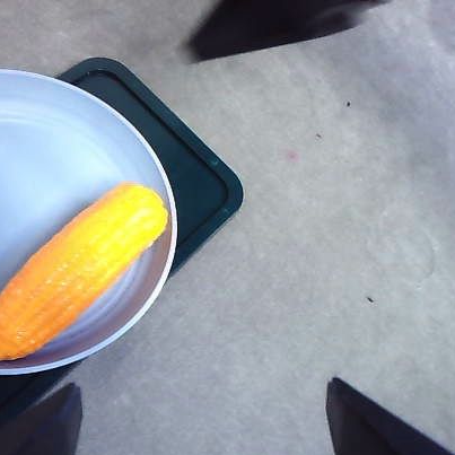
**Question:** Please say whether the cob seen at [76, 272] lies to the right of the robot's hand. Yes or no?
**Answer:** No

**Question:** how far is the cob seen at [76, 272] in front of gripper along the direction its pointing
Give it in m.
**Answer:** 0.169

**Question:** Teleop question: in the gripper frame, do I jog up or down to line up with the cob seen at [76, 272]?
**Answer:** down

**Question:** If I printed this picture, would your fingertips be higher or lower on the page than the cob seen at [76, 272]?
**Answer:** Lower

